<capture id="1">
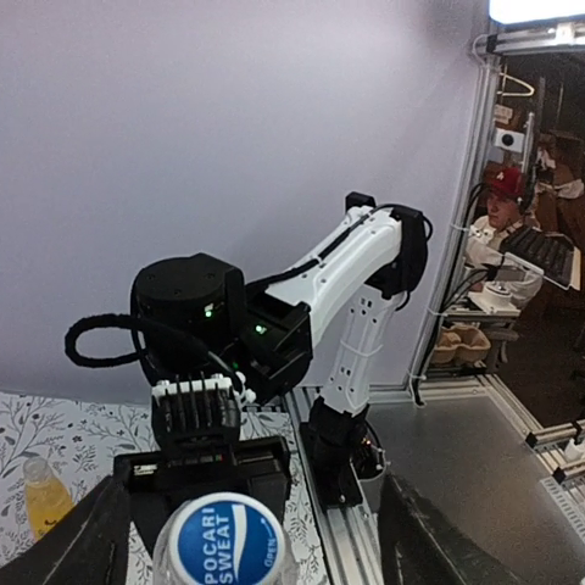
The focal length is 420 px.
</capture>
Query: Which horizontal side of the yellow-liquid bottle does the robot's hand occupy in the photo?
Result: right
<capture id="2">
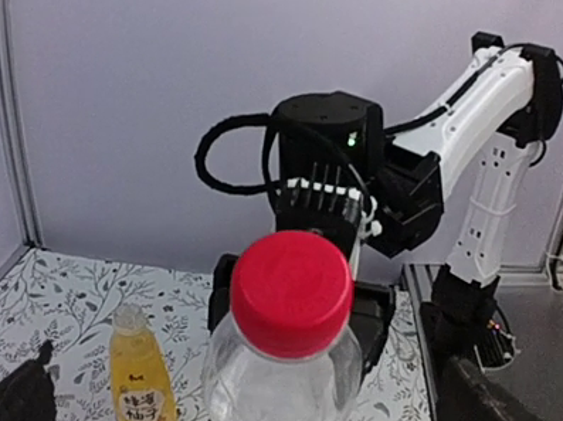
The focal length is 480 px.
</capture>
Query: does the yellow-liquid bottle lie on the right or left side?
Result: left
